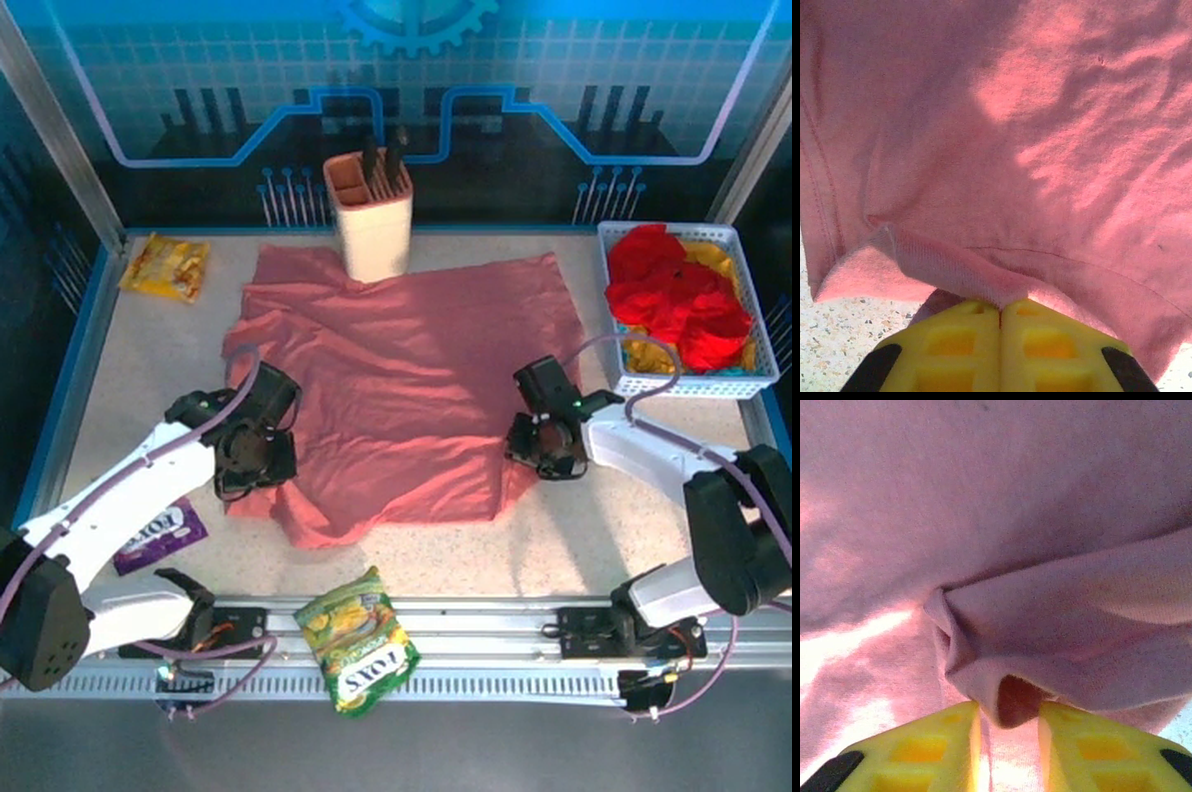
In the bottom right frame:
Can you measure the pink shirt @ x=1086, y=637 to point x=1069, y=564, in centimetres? 2.3cm.
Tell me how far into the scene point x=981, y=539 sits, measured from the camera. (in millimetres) 105mm.
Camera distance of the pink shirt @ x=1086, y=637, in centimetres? 9.6cm.
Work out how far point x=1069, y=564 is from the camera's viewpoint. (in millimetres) 91mm.
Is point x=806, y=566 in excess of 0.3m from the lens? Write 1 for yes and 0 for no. 0
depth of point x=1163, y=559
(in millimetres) 80mm.
